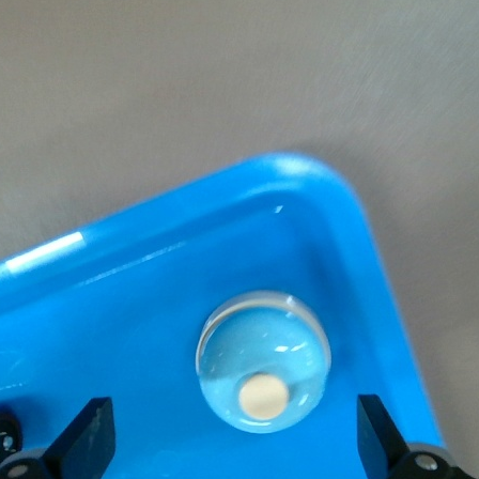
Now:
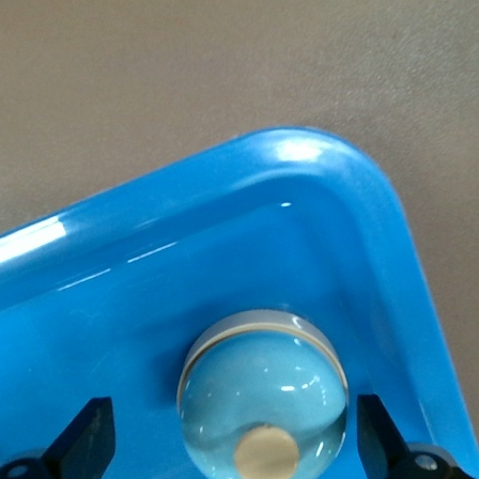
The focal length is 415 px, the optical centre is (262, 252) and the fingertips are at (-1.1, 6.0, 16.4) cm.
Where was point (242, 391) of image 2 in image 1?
[245, 350]
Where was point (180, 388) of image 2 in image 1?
[198, 350]
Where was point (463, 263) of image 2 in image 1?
[417, 256]
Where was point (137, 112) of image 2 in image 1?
[165, 139]
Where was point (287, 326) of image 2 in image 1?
[281, 304]
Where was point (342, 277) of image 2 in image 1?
[323, 266]
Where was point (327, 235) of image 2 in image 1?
[311, 234]
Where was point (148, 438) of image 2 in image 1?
[172, 392]
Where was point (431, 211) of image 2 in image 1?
[392, 216]
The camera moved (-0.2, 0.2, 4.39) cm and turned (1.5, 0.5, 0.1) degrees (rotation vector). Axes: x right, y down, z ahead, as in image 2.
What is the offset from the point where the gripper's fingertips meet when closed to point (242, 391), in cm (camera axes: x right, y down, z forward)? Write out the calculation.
In image 1: (245, 350)
Lens distortion: small
Corrected for the turn = (245, 350) rotated by (-1.5, -0.5, -0.1) degrees = (241, 362)
Disparity in y = 362 − 391 = -29 px
Pixels from centre = 362 − 252 = 110 px
Depth = (focal length × move down − pixels from centre × move ahead) ÷ disparity = (415 × 0.2 − 110 × 4.39) ÷ (-29) = (83 − 482.9) ÷ (-29) = -399.9 ÷ (-29) = 13.8 cm
Right of the camera = (x − centre x) × depth ÷ focal length = (242 − 262) × 13.8 ÷ 415 = -0.7 cm
Down from the camera = (y − centre y) × depth ÷ focal length = (391 − 252) × 13.8 ÷ 415 = 4.6 cm
From the fingertips = (right, down, depth) − fingertips = (-0.7, 4.6, 13.8) − (-1.1, 6.0, 16.4) = (0.4, -1.4, -2.6) cm
Between the fingers? maybe
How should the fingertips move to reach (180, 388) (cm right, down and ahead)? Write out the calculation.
In image 1: (198, 350)
Lens distortion: small
Corrected for the turn = (198, 350) rotated by (-1.5, -0.5, -0.1) degrees = (194, 362)
Disparity in y = 362 − 388 = -26 px
Pixels from centre = 362 − 252 = 110 px
Depth = (focal length × move down − pixels from centre × move ahead) ÷ disparity = (415 × 0.2 − 110 × 4.39) ÷ (-26) = (83 − 482.9) ÷ (-26) = -399.9 ÷ (-26) = 15.4 cm
Right of the camera = (x − centre x) × depth ÷ focal length = (180 − 262) × 15.4 ÷ 415 = -3.0 cm
Down from the camera = (y − centre y) × depth ÷ focal length = (388 − 252) × 15.4 ÷ 415 = 5.0 cm
From the fingertips = (right, down, depth) − fingertips = (-3.0, 5.0, 15.4) − (-1.1, 6.0, 16.4) = (-1.9, -1.0, -1.0) cm
Between the fingers? maybe
